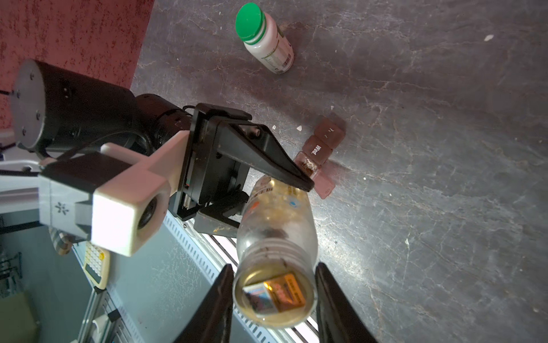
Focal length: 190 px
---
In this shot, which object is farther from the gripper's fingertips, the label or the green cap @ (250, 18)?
the green cap
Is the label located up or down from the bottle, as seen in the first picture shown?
down
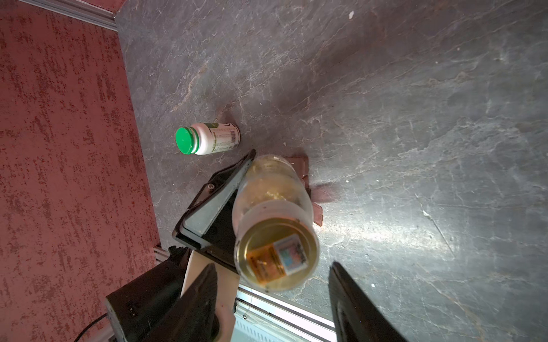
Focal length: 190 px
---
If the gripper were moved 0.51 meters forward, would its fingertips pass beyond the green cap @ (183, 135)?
yes
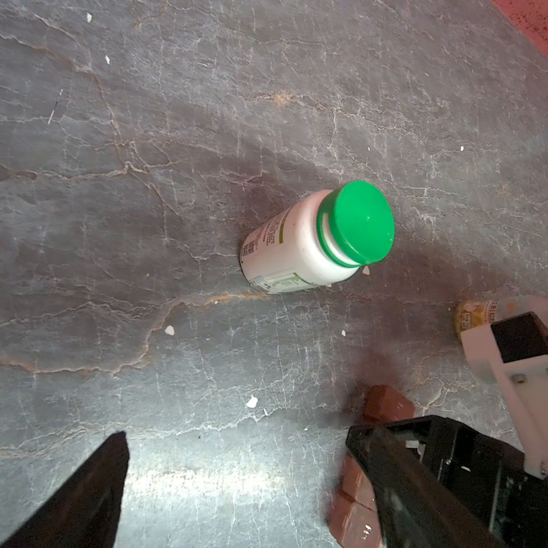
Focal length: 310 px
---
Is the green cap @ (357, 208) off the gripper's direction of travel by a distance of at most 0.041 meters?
no
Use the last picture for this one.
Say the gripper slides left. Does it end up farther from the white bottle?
yes
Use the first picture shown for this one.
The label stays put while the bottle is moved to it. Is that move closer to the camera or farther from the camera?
closer
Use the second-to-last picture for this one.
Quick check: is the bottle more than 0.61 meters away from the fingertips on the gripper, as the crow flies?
no
